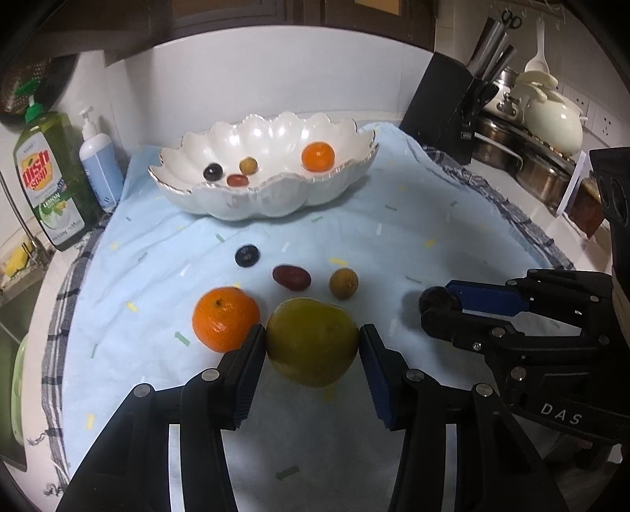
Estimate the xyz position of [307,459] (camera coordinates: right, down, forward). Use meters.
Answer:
(-0.003, 0.109, 0.106)

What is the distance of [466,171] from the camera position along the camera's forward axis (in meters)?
0.363

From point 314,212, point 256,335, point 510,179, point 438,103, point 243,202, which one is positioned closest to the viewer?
point 256,335

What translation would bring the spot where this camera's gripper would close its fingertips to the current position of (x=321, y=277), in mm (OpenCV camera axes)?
(8, -27, 67)

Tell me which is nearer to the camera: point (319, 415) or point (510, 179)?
point (319, 415)

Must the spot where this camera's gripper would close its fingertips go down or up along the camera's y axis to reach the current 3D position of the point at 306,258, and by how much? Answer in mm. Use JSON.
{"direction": "up", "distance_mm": 43}

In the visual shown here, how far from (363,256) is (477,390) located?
161mm

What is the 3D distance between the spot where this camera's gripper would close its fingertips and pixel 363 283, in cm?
7.8

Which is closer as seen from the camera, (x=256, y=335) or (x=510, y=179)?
(x=256, y=335)

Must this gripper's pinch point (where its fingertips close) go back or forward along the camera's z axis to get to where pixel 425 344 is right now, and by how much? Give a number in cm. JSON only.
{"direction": "forward", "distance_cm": 2.4}

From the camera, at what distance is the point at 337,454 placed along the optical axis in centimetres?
10.8

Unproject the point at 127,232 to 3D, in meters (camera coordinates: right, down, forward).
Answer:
(-0.238, -0.045, 0.243)

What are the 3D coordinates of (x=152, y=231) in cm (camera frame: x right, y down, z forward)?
(-19.0, -4.4, 24.1)

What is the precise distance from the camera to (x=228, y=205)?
0.193 metres

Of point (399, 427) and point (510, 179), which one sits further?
point (510, 179)

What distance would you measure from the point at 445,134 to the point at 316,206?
33.3 cm

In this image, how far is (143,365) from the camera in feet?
0.452

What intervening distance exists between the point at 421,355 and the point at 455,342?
0.049 metres

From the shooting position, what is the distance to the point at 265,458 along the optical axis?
106mm

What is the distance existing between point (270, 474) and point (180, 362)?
0.097 metres

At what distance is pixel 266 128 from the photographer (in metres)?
0.359

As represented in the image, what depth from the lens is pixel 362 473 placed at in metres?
0.099

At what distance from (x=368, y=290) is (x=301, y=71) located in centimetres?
40.9

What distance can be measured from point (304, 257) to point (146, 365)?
0.160m

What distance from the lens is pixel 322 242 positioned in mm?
226

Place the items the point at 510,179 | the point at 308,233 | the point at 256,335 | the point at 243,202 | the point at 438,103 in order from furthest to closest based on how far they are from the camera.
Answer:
1. the point at 510,179
2. the point at 438,103
3. the point at 308,233
4. the point at 243,202
5. the point at 256,335

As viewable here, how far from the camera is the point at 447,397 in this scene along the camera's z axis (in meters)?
0.066
